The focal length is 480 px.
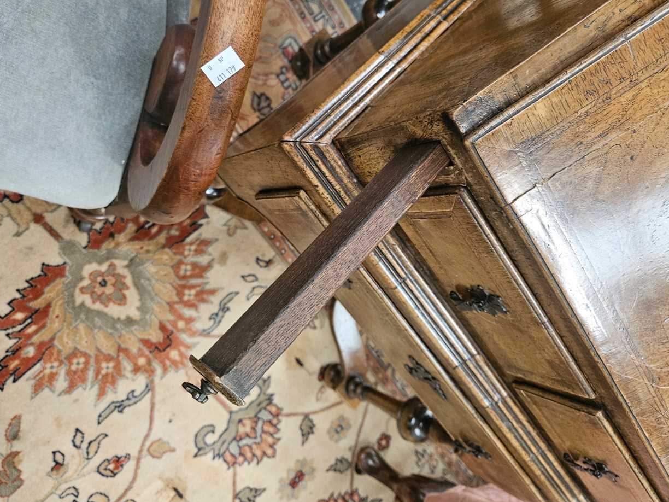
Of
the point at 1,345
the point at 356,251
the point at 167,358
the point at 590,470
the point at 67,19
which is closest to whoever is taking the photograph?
the point at 356,251

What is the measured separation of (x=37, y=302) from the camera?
135cm

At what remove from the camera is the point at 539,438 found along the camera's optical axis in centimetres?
111

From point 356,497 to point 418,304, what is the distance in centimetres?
147

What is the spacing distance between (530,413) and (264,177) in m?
0.79

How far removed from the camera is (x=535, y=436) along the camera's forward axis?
1105mm

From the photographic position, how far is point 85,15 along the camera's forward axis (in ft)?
2.64

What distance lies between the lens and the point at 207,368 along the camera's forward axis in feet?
1.59

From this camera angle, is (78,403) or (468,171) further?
(78,403)

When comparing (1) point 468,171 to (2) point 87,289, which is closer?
(1) point 468,171

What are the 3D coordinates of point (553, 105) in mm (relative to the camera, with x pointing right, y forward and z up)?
(272, 593, 180)

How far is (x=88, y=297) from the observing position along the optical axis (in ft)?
4.69

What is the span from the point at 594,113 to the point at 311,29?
165 cm

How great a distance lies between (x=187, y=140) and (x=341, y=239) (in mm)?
235

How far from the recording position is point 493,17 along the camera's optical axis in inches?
31.6

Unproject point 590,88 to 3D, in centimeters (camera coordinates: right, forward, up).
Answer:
(32, 59, 20)

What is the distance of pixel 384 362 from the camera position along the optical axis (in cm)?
222

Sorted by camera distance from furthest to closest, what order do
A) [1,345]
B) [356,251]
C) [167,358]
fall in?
[167,358] > [1,345] > [356,251]

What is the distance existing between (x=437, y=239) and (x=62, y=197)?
679mm

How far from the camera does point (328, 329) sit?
2.03 m

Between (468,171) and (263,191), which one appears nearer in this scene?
(468,171)

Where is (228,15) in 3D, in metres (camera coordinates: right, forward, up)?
(-0.12, 0.56, 0.28)

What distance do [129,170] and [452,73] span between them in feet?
2.00
